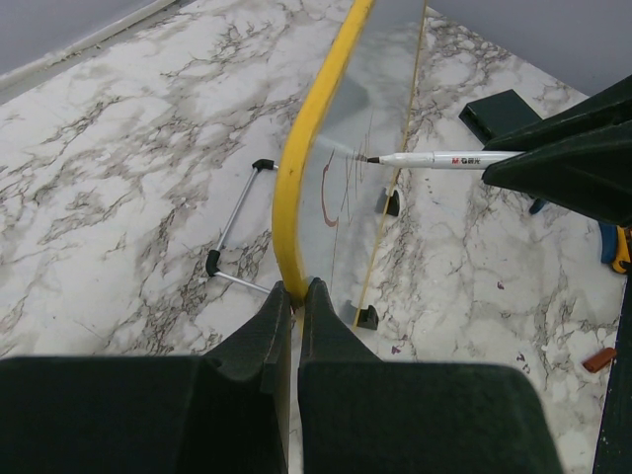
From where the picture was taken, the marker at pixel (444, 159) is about 20.7 cm away.
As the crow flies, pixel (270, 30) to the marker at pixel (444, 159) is 47.2 cm.
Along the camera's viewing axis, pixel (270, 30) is 56.9 cm out.
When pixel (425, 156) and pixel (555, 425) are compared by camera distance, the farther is pixel (555, 425).
